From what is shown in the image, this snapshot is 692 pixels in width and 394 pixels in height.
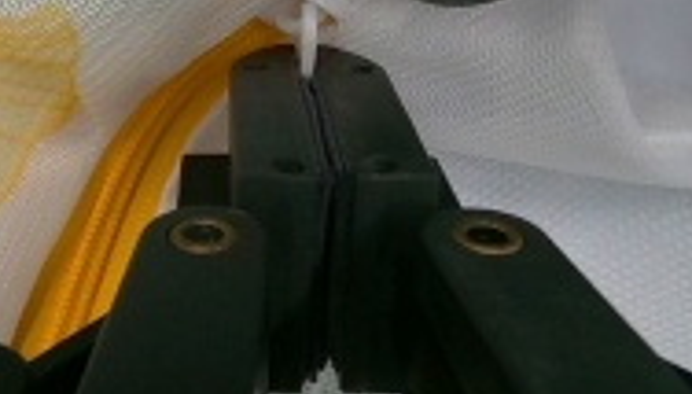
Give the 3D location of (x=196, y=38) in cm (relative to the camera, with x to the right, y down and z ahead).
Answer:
(-2.0, -2.1, 10.5)

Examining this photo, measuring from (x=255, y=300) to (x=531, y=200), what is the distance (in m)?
0.09

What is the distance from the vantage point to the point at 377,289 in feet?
0.24

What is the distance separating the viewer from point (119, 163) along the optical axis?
0.11 metres

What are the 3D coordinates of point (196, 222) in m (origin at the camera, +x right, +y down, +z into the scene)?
(-0.012, 0.002, 0.063)

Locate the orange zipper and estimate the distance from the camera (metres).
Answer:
(112, 208), 0.107 metres

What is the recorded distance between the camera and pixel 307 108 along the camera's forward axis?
3.32 inches

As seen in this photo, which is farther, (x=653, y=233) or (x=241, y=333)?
(x=653, y=233)

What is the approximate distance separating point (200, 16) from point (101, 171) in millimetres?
25

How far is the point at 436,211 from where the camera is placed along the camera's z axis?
0.237 ft

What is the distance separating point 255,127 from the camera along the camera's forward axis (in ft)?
0.26

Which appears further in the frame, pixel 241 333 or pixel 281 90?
pixel 281 90

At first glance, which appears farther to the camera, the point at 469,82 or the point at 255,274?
the point at 469,82

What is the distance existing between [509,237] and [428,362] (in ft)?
0.04

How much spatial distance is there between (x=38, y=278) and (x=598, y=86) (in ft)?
0.28

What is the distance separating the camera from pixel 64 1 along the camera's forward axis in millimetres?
108

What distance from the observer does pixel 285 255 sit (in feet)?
0.24

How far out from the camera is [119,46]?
11.1cm
